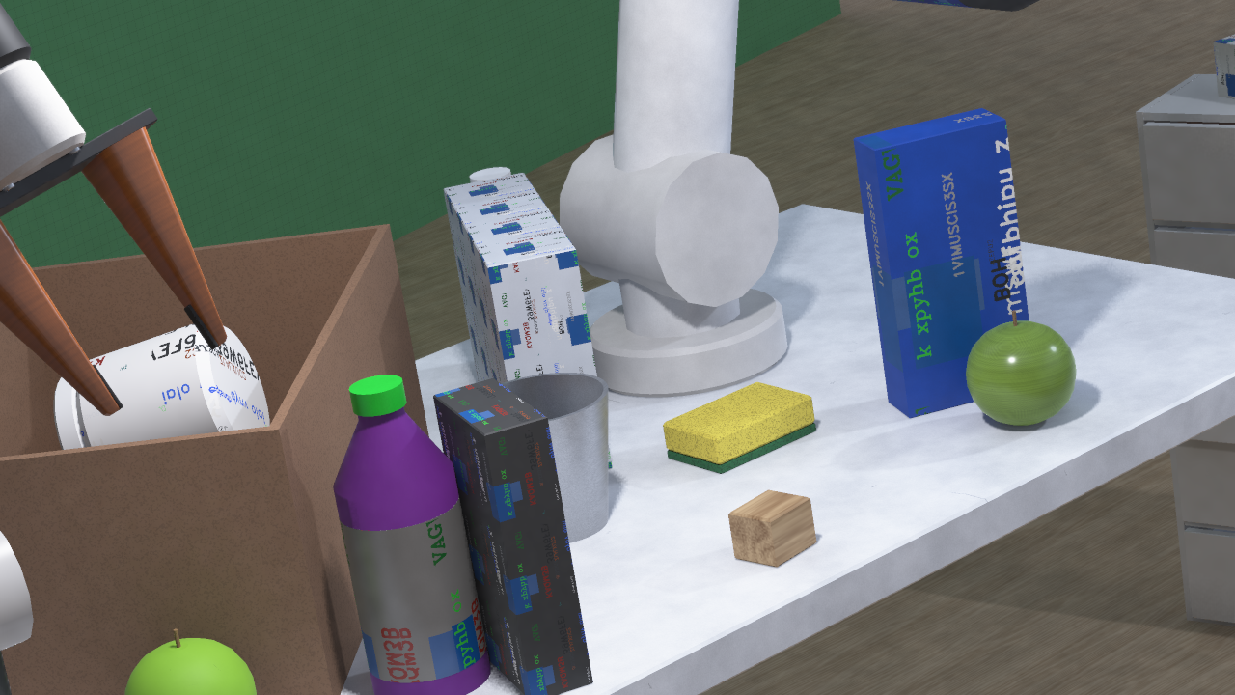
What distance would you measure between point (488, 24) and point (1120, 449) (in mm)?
4193

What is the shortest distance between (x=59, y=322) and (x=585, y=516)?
2.475ft

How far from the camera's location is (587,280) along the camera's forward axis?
537.6 cm

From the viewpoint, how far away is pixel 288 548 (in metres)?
1.662

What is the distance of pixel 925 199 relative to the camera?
76.42 inches

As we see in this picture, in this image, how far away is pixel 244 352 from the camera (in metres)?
1.760

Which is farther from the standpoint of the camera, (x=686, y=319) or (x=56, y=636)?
(x=686, y=319)

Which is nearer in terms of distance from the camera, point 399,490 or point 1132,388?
point 399,490

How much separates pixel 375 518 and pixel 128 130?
491 mm

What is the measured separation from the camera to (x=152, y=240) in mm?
1182

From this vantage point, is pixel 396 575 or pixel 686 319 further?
pixel 686 319

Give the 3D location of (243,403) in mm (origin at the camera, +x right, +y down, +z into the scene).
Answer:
(-217, 33, 1730)

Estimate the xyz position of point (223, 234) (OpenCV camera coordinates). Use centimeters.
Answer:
(-71.7, -20.6, 542.9)

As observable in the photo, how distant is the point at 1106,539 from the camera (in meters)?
3.949

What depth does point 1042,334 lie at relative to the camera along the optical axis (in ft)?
6.285

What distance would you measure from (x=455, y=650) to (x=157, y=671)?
16.7 centimetres

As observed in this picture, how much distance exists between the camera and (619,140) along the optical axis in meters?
2.091
